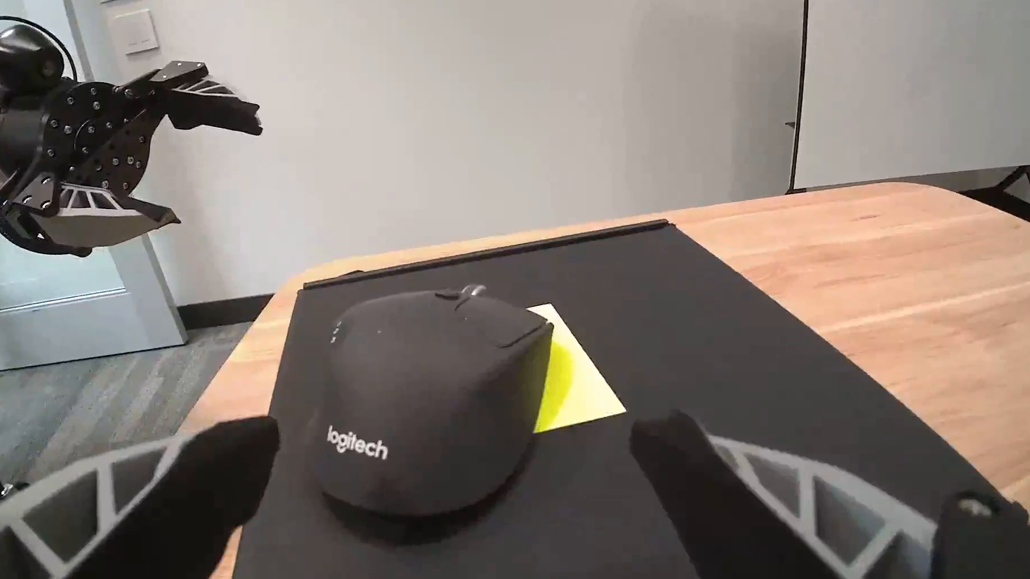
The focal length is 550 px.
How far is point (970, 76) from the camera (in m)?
1.581
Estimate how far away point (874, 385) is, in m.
0.166
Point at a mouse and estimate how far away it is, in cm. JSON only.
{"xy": [429, 411], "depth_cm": 14.5}
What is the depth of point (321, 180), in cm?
193.6
